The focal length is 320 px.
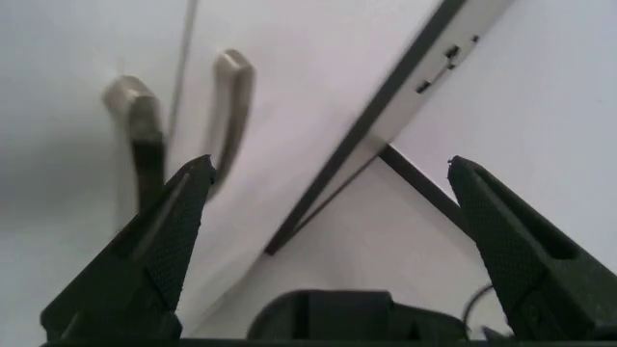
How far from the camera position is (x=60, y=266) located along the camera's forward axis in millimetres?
155

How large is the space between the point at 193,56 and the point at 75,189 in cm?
8.6

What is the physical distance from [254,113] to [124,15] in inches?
5.79

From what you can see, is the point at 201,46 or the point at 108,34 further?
the point at 201,46

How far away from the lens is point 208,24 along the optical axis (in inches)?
6.36

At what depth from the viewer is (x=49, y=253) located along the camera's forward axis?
0.144 m

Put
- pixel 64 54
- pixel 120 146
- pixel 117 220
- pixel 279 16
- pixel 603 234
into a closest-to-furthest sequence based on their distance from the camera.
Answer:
pixel 64 54 → pixel 120 146 → pixel 117 220 → pixel 279 16 → pixel 603 234

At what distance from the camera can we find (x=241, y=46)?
0.196 meters

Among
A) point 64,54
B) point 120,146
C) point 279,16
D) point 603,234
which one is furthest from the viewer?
point 603,234

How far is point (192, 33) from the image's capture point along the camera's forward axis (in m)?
0.155

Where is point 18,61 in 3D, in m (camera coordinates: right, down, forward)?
(-0.090, -0.036, 0.097)

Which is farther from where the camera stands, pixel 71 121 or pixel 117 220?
pixel 117 220

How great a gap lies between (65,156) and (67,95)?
0.026 m

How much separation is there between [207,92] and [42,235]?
110mm

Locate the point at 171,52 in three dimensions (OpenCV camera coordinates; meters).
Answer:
(-0.064, -0.060, 0.149)

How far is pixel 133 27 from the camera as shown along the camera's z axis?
12.6cm

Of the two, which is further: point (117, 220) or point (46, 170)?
point (117, 220)

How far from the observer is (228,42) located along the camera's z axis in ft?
0.602

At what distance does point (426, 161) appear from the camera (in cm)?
111.7

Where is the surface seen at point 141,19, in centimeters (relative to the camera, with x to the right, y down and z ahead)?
(-6.7, -6.5, 12.7)

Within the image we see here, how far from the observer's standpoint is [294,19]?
0.233 meters

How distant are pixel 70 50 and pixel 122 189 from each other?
0.255 ft

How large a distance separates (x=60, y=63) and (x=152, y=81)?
1.69 inches
